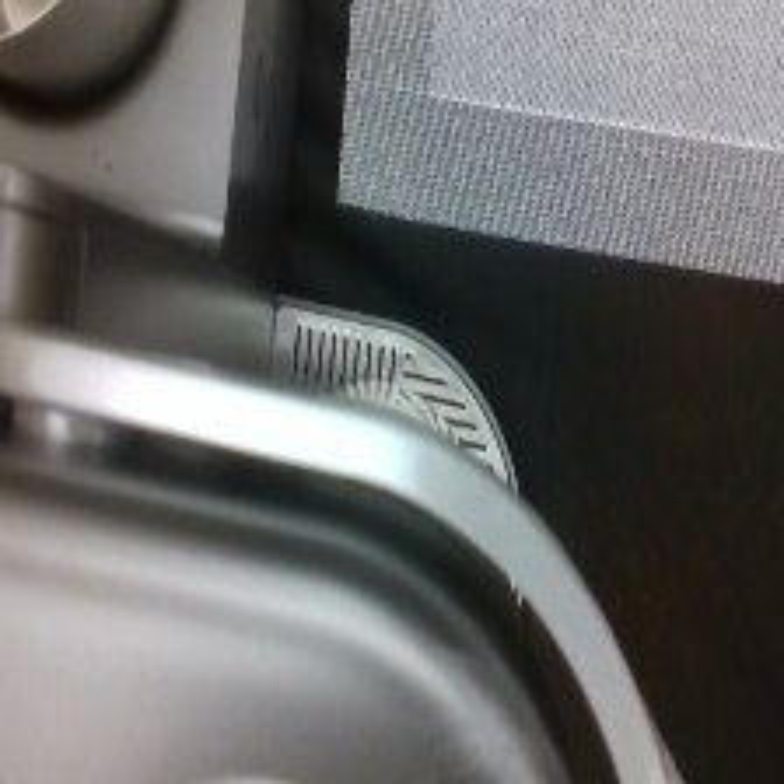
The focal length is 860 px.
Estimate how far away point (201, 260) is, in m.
0.272
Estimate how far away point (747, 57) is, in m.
0.420
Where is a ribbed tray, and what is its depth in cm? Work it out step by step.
Location: (411, 390)
Opposite edges: (277, 320), (494, 425)
Apparent span = √((494 − 277)² + (425 − 320)²) = 241 px
Physical span ≈ 10.8 cm
Depth = focal length × physical span ÷ apparent span = 860 × 10.8 ÷ 241 = 38.5 cm
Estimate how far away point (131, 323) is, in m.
0.212
